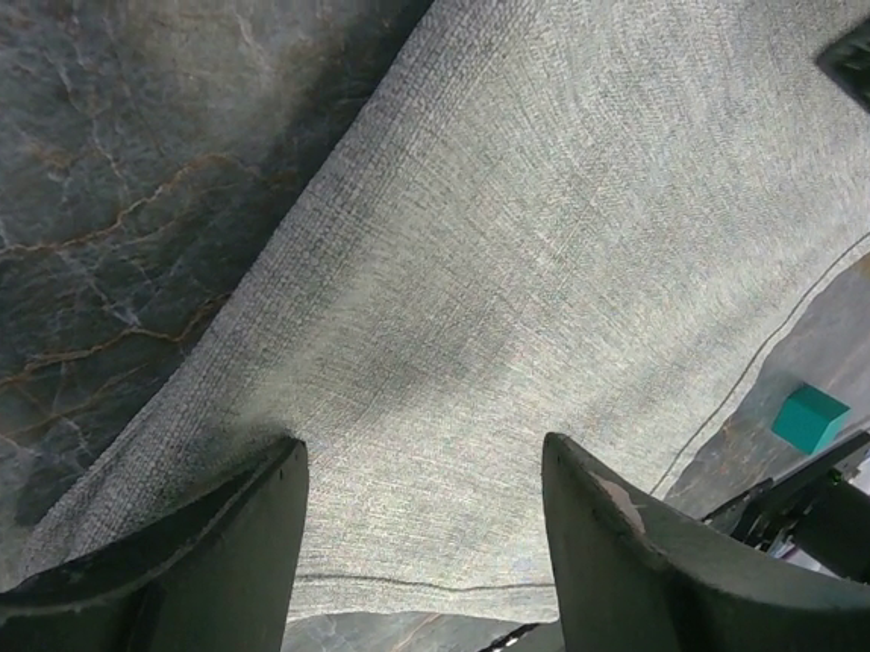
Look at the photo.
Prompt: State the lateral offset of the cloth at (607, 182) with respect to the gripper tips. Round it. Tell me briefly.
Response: Probably 5 centimetres to the right.

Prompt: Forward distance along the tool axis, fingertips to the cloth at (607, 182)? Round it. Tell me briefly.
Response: 6 centimetres forward.

